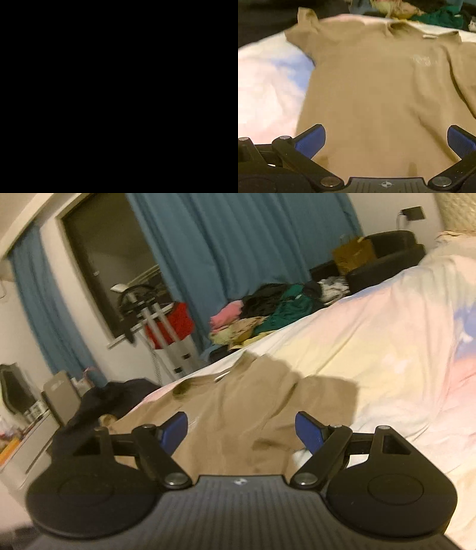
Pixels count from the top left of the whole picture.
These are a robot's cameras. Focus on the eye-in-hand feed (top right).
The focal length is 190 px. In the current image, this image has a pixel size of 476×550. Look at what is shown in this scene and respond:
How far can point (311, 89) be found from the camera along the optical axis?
1.063ft

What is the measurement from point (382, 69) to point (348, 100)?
0.118 metres

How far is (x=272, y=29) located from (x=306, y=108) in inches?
11.72

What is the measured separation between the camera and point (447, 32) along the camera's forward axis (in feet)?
2.005

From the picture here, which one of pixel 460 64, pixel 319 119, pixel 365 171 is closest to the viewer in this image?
pixel 365 171

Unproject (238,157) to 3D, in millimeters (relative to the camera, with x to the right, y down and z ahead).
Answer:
(-63, 32, 82)

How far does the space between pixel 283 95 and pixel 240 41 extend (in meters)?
0.236

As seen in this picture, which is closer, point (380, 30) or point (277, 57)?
point (277, 57)

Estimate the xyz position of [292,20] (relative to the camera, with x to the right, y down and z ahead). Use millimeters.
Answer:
(-189, -207, 484)

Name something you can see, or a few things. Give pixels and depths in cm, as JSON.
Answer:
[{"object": "dark navy garment", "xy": [257, 13], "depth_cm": 44.0}, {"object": "tan short-sleeved cotton T-shirt", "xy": [385, 87], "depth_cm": 35.4}]

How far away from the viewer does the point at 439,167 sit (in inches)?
9.15

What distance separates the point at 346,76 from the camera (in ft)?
1.189

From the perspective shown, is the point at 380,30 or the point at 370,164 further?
the point at 380,30

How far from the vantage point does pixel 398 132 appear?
0.921ft

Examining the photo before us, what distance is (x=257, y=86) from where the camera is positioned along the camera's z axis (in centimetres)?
33.6

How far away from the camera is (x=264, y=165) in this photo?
70mm

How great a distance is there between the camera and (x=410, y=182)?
0.061 metres

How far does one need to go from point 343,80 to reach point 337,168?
0.558ft
